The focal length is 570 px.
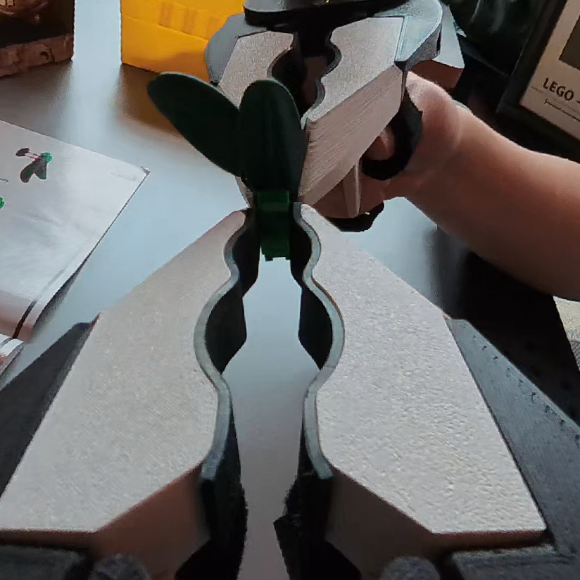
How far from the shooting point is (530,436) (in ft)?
0.25

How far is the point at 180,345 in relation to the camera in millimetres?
91

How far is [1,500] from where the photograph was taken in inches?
2.70

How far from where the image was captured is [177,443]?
0.07 m

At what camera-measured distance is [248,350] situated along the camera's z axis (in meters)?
0.34

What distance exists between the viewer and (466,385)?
84 mm
